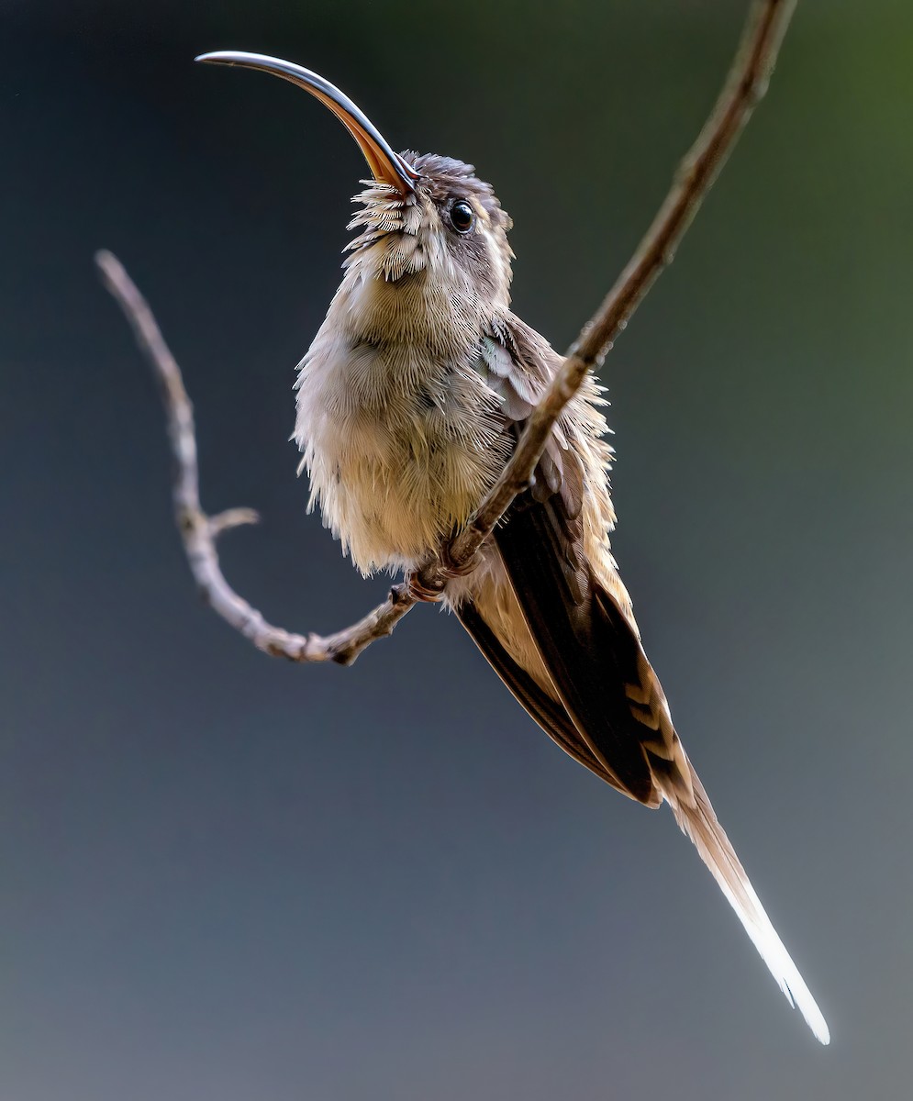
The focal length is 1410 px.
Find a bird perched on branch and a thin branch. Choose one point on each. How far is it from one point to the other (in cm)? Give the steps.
Bird perched on branch: at (439, 461), depth: about 16.9 cm
Thin branch: at (214, 525), depth: about 18.5 cm
Offset across the image: about 3.1 cm
Depth offset = 18.5 - 16.9 = 1.6 cm
Total distance = sqrt(offset across the image^2 + depth offset^2) = sqrt(3.1^2 + 1.6^2) = 3.5 cm
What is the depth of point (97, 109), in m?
0.241
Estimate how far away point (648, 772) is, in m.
0.176
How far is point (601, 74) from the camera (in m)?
0.242
